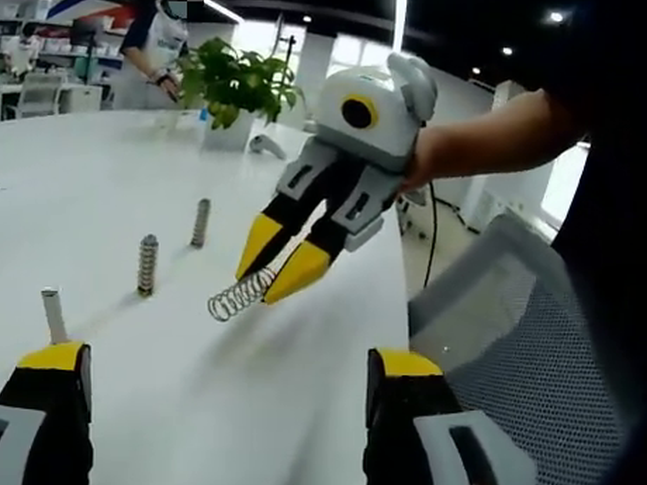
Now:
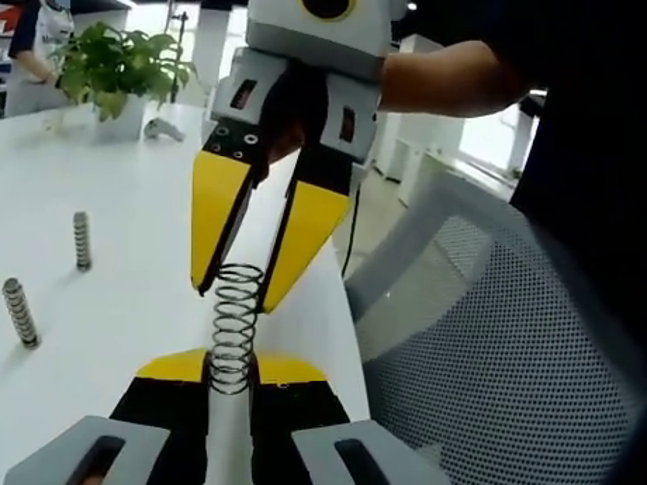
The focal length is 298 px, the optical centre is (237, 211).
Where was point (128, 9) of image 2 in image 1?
[235, 23]
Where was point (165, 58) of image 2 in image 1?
[276, 81]
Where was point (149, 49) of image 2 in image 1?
[263, 71]
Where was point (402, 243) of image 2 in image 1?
[462, 275]
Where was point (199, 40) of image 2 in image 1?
[303, 62]
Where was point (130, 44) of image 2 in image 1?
[245, 63]
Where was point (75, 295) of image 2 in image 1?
[188, 265]
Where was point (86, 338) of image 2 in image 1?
[194, 297]
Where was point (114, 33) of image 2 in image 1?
[231, 50]
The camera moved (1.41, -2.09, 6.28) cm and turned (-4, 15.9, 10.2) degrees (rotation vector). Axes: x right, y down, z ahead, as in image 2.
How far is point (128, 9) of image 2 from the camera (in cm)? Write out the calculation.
Match in image 1: (235, 23)
Lens distortion: too large to triangulate
Depth ≈ 411.4 cm
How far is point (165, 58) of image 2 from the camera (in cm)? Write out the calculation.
Match in image 1: (276, 81)
Lens distortion: too large to triangulate
Depth ≈ 70.1 cm
